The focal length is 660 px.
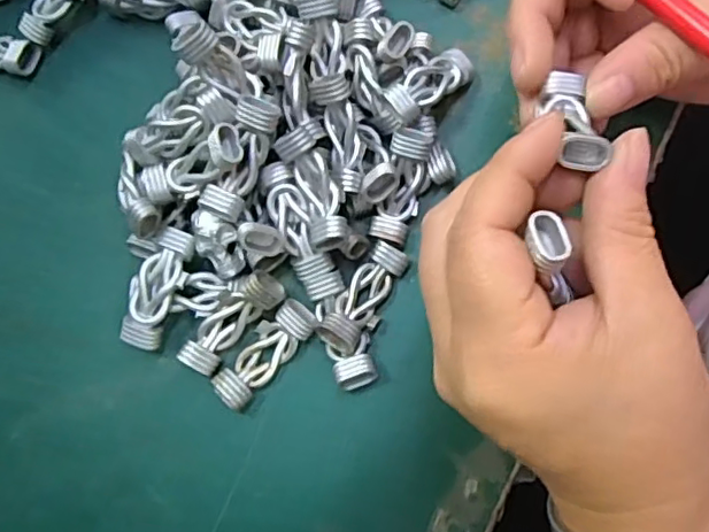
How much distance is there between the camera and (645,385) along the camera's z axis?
0.540 feet

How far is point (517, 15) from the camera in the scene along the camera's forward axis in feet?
0.676

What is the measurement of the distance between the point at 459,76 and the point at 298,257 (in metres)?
0.097

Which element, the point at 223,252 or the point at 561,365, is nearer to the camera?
the point at 561,365

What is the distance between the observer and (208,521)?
25.1cm

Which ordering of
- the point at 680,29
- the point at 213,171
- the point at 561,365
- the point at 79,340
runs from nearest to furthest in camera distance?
the point at 561,365, the point at 680,29, the point at 213,171, the point at 79,340

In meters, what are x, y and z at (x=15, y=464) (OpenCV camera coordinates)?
(-0.126, 0.074, 0.260)

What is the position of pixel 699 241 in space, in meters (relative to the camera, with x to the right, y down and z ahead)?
(0.232, -0.016, 0.430)

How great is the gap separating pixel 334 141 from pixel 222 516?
14.5 cm

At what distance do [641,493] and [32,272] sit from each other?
23.4 cm

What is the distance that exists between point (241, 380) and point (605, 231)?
14.4 centimetres

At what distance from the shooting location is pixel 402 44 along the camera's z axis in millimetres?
253

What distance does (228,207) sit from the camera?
242mm

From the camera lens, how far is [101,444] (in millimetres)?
259

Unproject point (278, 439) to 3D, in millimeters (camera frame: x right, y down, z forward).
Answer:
(-28, 65, 255)

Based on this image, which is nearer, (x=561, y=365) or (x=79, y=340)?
(x=561, y=365)

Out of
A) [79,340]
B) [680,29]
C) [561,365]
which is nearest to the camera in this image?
[561,365]

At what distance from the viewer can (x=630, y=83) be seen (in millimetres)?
202

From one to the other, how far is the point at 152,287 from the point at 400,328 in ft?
0.312

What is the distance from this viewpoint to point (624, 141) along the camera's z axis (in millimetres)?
179

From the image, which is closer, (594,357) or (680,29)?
(594,357)

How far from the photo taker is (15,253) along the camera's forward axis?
27.6cm
